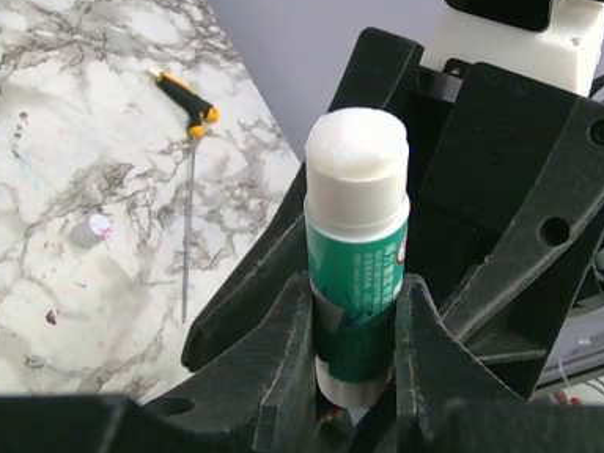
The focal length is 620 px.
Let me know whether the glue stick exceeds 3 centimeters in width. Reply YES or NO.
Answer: NO
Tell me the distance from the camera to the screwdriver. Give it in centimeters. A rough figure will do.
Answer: 64 centimeters
